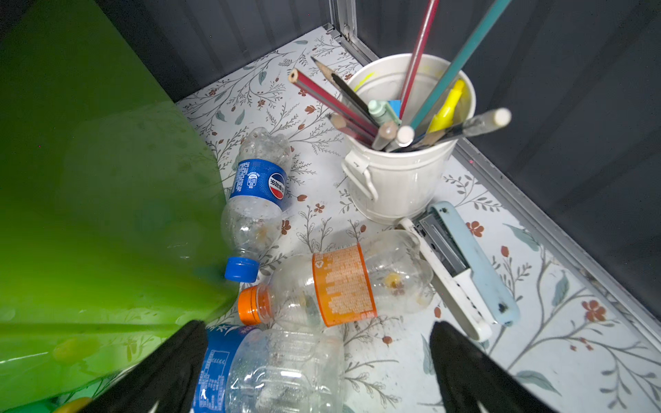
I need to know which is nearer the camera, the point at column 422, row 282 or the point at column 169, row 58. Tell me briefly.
That's the point at column 422, row 282.

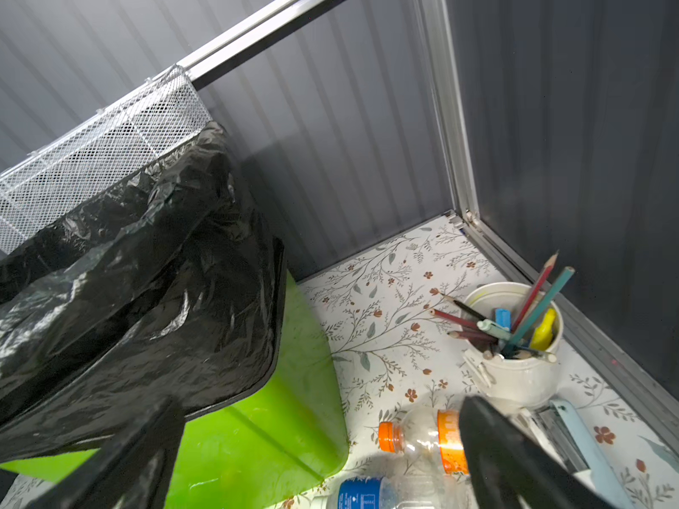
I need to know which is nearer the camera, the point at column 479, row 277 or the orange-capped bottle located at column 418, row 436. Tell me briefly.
That's the orange-capped bottle located at column 418, row 436.

